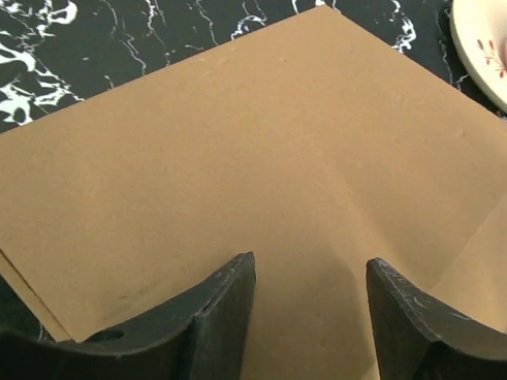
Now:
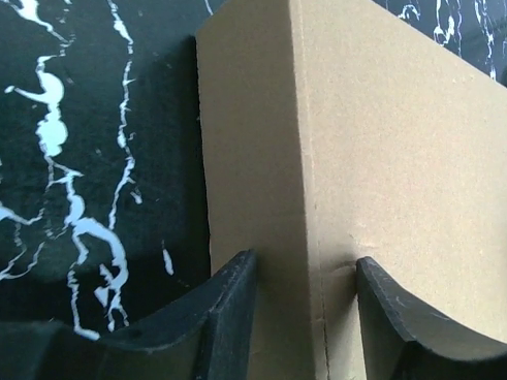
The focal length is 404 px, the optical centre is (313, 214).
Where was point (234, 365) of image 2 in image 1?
on the gripper
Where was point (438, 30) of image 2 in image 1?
hidden
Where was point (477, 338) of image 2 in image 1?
on the gripper
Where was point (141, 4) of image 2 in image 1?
out of view
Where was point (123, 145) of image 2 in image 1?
out of view
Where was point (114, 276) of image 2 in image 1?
out of view
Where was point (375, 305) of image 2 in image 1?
on the gripper
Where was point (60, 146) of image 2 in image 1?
out of view
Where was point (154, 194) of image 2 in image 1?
out of view
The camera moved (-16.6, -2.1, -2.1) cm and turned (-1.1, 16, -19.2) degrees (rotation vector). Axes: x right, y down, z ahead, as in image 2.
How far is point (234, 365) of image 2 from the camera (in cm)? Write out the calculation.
Same point in image 1: it moves with the camera, so can't triangulate
Estimated depth ≈ 10.8 cm
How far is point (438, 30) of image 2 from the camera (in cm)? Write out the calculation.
Same point in image 1: hidden, so can't triangulate
Estimated depth ≈ 37.0 cm
